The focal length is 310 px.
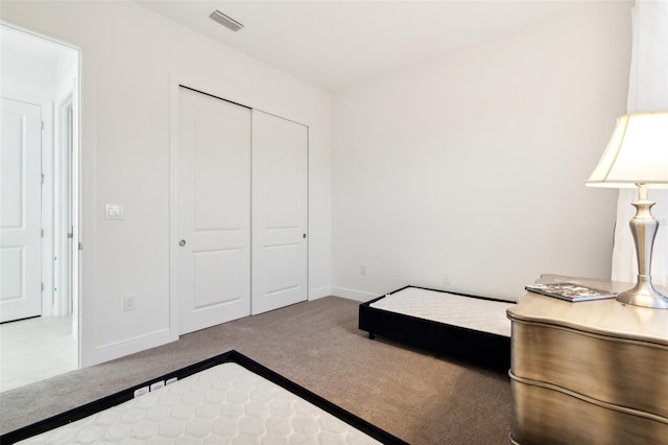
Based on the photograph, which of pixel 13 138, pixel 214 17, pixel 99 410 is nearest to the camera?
pixel 99 410

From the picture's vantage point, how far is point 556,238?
2.68 m

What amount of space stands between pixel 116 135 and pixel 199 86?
0.87m

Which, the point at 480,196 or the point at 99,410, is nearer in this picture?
the point at 99,410

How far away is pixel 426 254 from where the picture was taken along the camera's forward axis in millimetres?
3424

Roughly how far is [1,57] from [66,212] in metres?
1.55

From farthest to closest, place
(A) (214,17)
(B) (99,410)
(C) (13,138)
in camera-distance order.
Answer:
1. (C) (13,138)
2. (A) (214,17)
3. (B) (99,410)

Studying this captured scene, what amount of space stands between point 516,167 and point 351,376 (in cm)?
231

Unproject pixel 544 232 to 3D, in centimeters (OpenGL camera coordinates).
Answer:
(183, -9, -274)

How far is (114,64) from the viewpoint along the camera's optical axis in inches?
92.8

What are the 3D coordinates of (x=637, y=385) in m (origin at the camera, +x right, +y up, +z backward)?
(0.94, -0.51, -0.97)

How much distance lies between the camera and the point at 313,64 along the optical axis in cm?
345

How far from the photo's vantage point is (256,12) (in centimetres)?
256

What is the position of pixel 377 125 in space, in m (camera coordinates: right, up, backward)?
(0.53, 1.17, -3.81)

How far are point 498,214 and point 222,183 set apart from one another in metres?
2.68

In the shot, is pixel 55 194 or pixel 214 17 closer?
pixel 214 17

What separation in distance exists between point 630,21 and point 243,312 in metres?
4.13

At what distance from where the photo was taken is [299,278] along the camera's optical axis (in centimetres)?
393

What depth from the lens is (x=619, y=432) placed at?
1.00m

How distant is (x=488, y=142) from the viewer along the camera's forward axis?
3014 millimetres

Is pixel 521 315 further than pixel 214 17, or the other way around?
pixel 214 17

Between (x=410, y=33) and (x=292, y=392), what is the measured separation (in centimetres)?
302

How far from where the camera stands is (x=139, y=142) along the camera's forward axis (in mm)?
2496
